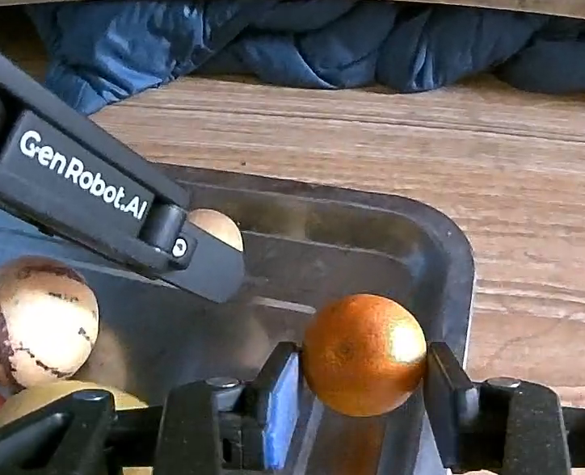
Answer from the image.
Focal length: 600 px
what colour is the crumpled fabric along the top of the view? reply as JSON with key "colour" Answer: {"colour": "blue"}
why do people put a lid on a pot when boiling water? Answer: The lid traps heat, so the water boils faster and uses less energy.
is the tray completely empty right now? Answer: No, there are round items in the tray.
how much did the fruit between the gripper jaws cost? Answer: I can't tell what it cost from a photo.
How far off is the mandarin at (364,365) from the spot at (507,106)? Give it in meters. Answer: 0.227 m
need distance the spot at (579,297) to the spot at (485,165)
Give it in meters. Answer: 0.085 m
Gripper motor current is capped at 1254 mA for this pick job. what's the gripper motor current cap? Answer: 1254 mA
